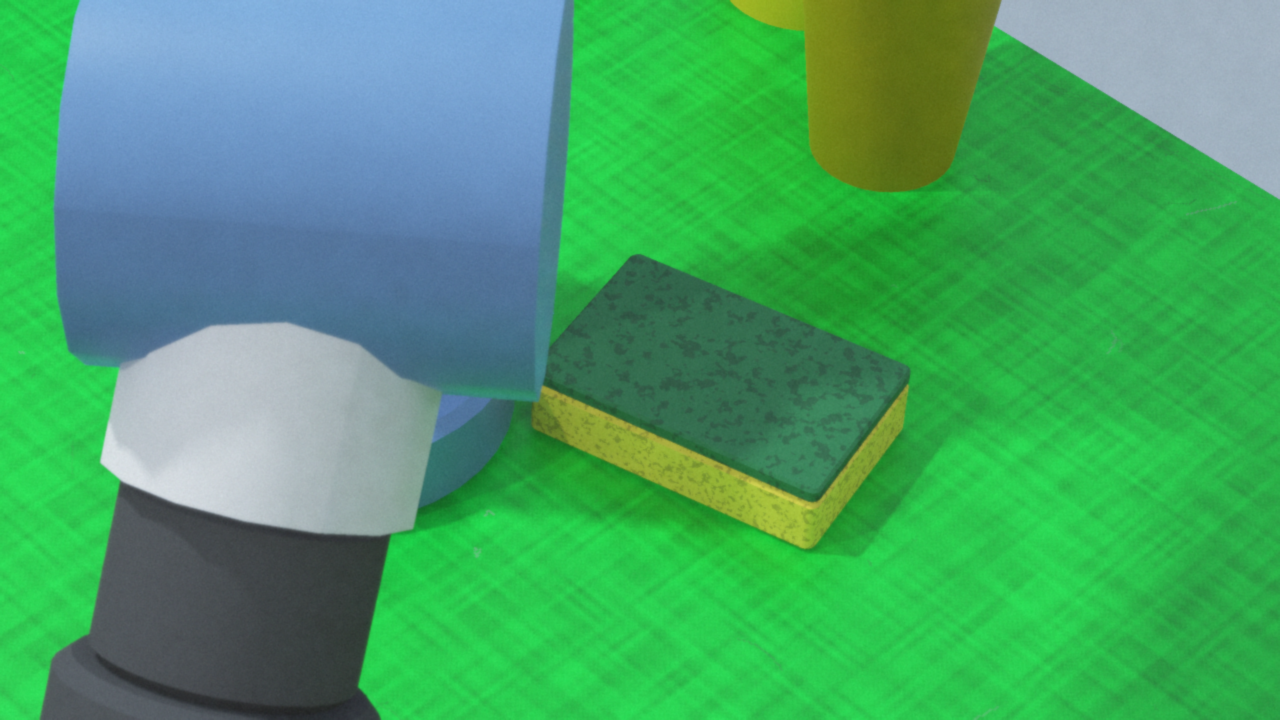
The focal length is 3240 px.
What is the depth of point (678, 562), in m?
1.02
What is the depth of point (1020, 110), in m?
1.19
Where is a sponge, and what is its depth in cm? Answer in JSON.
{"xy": [721, 399], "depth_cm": 103.1}
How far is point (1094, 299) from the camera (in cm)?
111.5
